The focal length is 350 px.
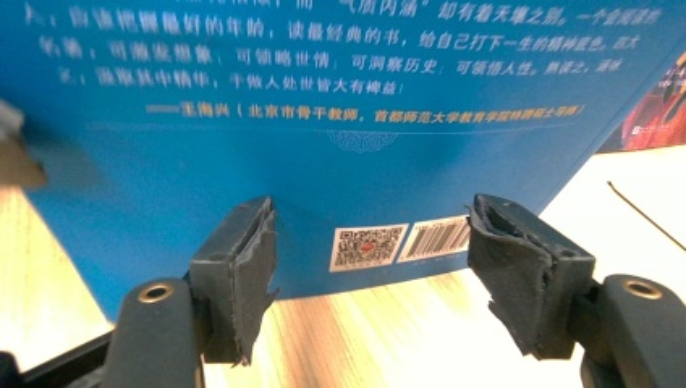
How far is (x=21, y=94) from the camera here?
0.071 metres

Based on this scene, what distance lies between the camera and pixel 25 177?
0.061 meters

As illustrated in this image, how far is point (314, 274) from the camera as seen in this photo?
0.137 meters

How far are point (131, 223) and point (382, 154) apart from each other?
0.076 metres

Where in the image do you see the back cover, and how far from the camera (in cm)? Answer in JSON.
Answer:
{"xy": [324, 122], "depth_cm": 9.0}

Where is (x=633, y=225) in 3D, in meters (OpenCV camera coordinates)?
(0.162, 0.018, 0.194)

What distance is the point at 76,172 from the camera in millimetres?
87

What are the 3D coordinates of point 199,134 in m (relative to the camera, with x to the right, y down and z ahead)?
(-0.035, -0.015, 0.086)

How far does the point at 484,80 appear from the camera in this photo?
0.090 m

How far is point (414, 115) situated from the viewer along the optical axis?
94 mm

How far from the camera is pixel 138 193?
0.312 ft

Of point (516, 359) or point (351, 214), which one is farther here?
point (516, 359)

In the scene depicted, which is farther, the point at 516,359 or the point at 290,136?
the point at 516,359

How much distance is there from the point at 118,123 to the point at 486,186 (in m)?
0.097

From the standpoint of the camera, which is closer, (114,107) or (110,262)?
(114,107)

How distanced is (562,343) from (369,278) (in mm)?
84

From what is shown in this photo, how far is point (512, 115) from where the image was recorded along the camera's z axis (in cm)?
10.0

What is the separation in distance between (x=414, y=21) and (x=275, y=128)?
0.041m
